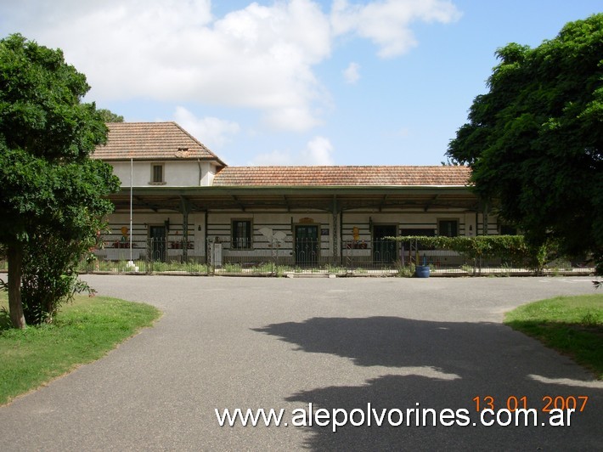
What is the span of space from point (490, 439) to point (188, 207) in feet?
82.5

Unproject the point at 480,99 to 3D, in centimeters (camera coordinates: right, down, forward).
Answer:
(332, -234, 1001)

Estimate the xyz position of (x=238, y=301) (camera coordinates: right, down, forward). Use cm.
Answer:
(-168, 200, 1430)

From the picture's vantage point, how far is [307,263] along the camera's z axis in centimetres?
2912

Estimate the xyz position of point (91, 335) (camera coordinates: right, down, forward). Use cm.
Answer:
(-343, 178, 878)

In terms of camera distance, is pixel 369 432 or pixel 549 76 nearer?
pixel 369 432

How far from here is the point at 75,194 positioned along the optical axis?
7.97 metres

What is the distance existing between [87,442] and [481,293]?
13.4 metres

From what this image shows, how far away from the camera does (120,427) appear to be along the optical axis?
16.1ft

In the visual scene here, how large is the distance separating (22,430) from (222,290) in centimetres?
1210

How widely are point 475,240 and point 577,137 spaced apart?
17.6 m

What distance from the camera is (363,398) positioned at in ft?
18.8

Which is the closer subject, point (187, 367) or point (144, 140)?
point (187, 367)

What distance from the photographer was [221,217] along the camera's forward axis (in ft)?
99.1

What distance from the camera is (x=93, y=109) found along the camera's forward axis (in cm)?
935

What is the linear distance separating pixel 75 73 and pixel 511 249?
19946 mm

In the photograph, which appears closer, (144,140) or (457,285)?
(457,285)

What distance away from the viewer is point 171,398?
575 cm

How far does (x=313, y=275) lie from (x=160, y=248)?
10.3 metres

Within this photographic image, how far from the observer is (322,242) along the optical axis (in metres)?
29.6

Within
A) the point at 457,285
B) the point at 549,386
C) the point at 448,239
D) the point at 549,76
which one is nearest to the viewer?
the point at 549,386

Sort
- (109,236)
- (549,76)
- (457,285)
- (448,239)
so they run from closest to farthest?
(549,76) < (457,285) < (448,239) < (109,236)

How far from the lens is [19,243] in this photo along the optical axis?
28.1 ft
